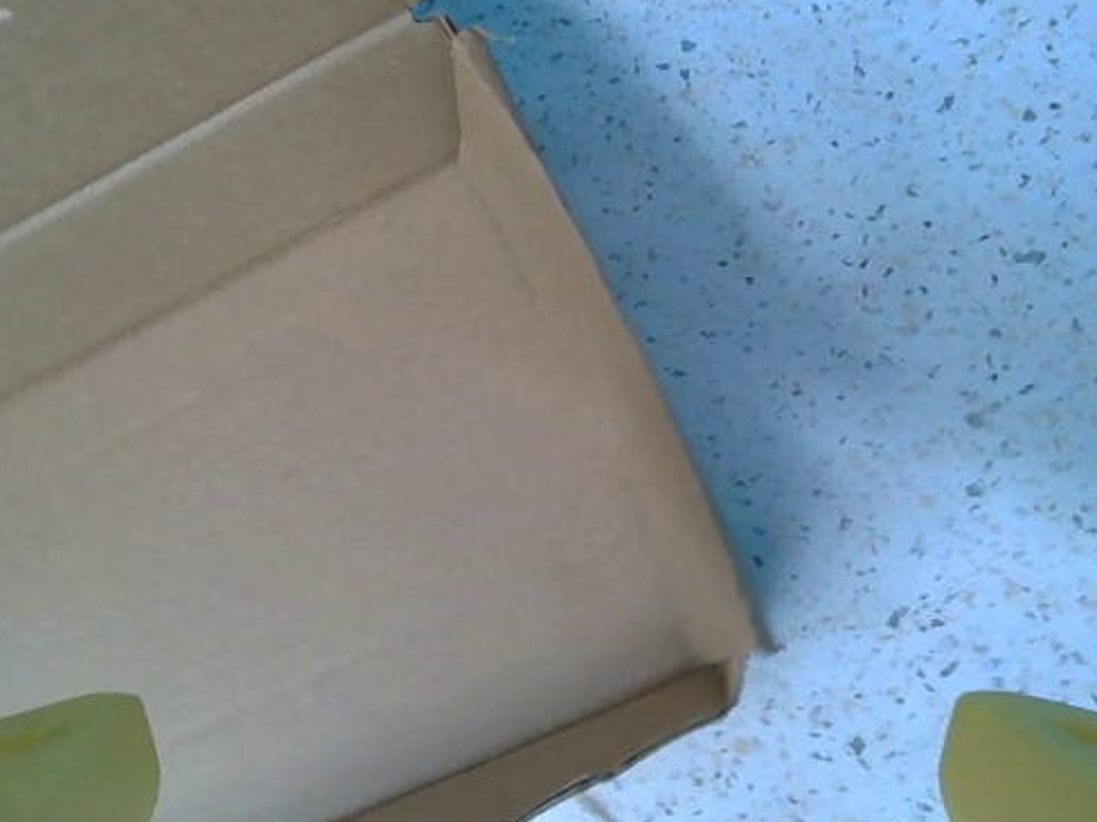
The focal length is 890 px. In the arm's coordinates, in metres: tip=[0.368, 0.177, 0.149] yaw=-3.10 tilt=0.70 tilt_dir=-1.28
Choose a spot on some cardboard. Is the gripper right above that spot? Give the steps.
Cardboard: at (237, 406)
Spot straight below the gripper: (657, 659)
Offset right in the picture ~ -0.121 m
Offset up in the picture ~ 0.072 m
Picture right, in the arm's axes = (cos(yaw), sin(yaw)) = (cos(-3.10), sin(-3.10)) = (-0.999, -0.042)
Picture up, in the arm's axes = (-sin(yaw), cos(yaw)) = (0.042, -0.999)
Move = offset right * picture right + offset up * picture up = -0.121 * (-0.999, -0.042) + 0.072 * (0.042, -0.999) = (0.124, -0.067) m
Target = tip + move = (0.368, 0.177) + (0.124, -0.067) = (0.492, 0.110) m
Length of the move = sqrt(0.124**2 + (-0.067)**2) = 0.141 m
Lined up (within 0.02 m)? 0.141 >= 0.02, so no
